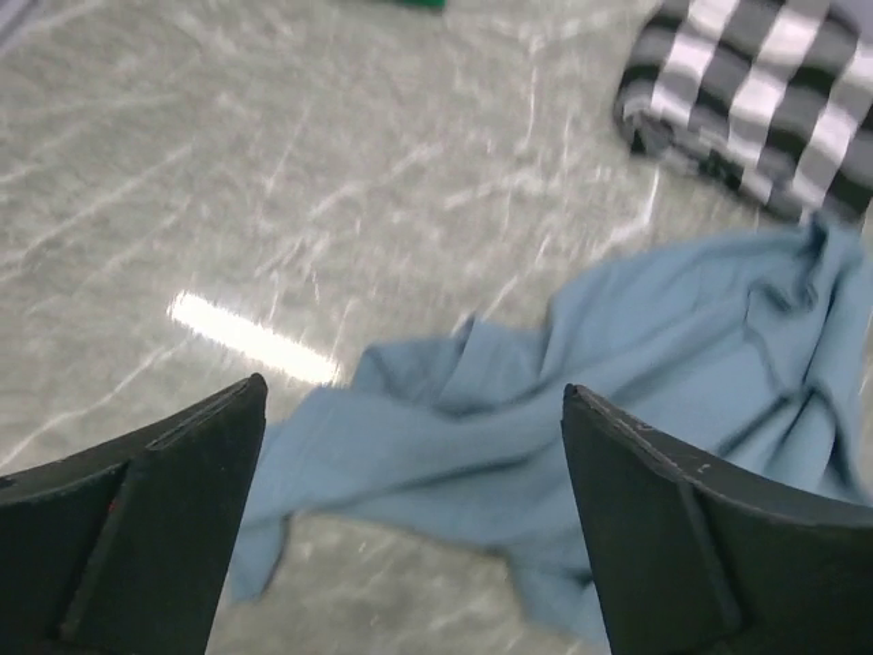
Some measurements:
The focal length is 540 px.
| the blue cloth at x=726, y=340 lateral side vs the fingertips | right |
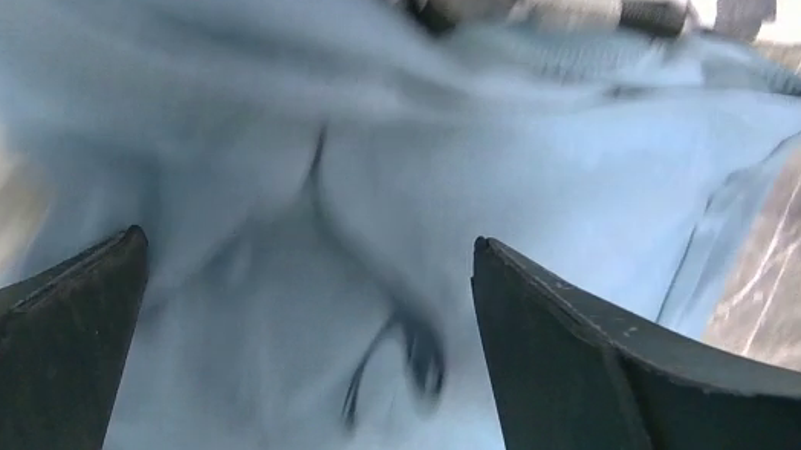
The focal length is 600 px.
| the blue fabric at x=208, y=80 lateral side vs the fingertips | left |
